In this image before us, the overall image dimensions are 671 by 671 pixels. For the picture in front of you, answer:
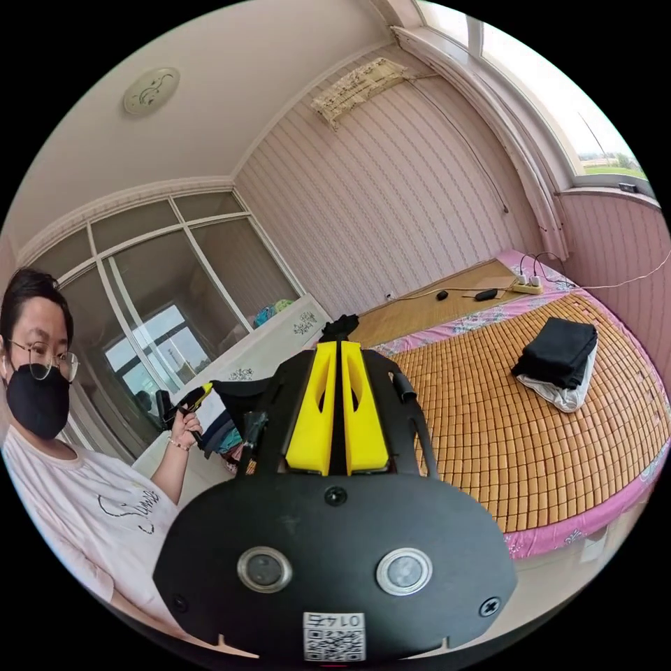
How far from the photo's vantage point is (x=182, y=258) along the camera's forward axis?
151.3 centimetres

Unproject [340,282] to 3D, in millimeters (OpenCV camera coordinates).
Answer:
(51, -734, 2343)

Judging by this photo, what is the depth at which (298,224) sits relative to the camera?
6.874 ft

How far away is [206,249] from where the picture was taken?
5.698 ft

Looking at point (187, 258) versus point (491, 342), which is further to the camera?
point (187, 258)

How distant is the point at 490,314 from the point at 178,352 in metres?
2.37

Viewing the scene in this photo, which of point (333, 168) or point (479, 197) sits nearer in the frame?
point (479, 197)

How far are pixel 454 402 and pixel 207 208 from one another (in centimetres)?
291.0

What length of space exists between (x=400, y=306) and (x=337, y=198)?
4.364 ft

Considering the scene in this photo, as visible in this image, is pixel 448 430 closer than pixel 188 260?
Yes

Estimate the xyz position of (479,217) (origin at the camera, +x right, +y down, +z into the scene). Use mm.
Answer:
(1364, -1184, 1333)

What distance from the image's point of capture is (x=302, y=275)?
2498 millimetres

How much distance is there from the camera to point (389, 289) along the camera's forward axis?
2.14 metres

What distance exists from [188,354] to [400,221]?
240.3 centimetres

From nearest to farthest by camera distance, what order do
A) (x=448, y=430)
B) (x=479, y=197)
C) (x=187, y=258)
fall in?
1. (x=448, y=430)
2. (x=479, y=197)
3. (x=187, y=258)

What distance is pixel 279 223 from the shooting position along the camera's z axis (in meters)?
2.16

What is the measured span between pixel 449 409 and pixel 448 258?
167.9 cm

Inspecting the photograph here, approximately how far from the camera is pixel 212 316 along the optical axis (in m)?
1.72

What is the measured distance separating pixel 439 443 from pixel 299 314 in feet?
6.73

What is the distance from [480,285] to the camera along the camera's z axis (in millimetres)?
1187

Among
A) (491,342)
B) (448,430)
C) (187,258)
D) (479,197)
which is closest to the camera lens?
(448,430)

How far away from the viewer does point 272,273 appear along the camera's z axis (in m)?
2.45

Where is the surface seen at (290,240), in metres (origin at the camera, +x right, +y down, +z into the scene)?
(-0.579, -1.281, 2.258)
